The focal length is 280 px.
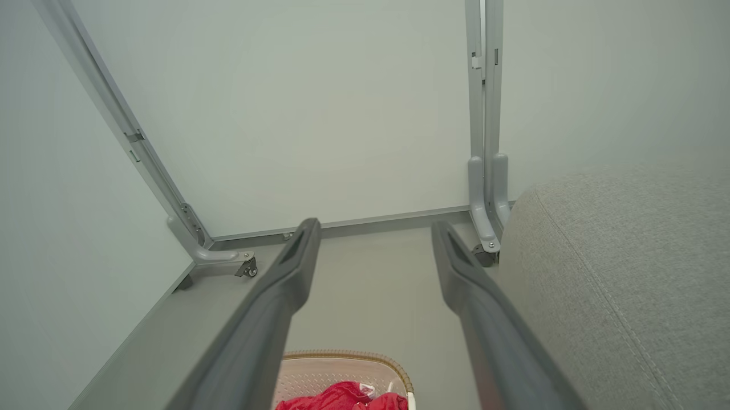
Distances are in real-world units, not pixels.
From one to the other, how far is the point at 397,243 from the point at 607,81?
68.0 cm

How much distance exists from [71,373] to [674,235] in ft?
3.389

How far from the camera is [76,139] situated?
62.5 centimetres

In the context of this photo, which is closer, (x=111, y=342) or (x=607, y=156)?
(x=111, y=342)

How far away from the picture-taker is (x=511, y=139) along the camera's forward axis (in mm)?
738

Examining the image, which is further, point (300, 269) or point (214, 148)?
point (214, 148)

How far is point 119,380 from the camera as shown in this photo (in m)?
0.692

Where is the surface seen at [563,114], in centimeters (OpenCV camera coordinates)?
(50.2, -22.6, 69.0)

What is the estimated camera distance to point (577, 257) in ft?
1.001

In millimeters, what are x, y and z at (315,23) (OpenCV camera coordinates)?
(-113, -425, 648)

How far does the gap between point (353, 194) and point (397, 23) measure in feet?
1.544

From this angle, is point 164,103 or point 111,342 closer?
point 111,342

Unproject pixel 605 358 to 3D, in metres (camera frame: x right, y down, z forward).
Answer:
(0.210, 0.135, 0.233)

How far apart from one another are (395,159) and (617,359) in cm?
65.0

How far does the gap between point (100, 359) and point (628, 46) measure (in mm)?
1405

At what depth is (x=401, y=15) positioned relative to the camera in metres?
0.626

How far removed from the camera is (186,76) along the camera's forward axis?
73.7 centimetres

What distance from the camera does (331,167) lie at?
839mm

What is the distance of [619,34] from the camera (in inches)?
23.17

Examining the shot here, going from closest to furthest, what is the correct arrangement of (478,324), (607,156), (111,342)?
(478,324)
(111,342)
(607,156)

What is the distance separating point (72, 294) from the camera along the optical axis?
58.3cm

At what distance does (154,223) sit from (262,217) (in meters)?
0.306

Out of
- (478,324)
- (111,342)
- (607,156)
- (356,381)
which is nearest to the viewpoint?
(478,324)
